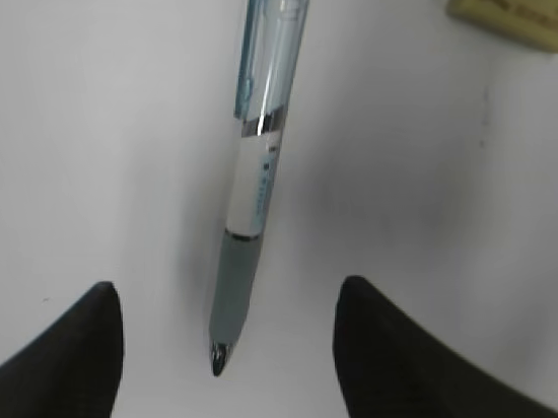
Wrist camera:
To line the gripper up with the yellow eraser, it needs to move 7.9 centimeters right.
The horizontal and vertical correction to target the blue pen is 1.5 centimeters right and 6.7 centimeters up.
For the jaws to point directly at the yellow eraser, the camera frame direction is up.
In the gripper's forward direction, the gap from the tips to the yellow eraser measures 4.1 centimeters.
